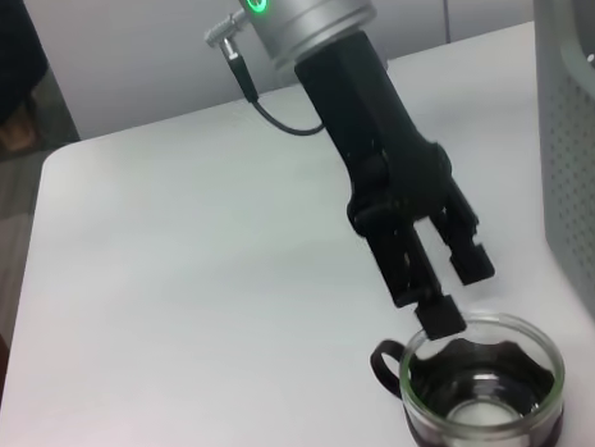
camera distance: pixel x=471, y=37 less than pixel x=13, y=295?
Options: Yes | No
Yes

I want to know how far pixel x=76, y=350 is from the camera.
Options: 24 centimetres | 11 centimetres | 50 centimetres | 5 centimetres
50 centimetres

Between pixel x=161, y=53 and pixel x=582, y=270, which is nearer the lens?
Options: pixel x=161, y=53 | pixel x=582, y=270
pixel x=582, y=270

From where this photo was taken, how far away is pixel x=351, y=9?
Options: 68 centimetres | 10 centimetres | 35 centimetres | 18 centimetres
35 centimetres

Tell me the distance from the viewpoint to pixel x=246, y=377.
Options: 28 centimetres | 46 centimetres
46 centimetres

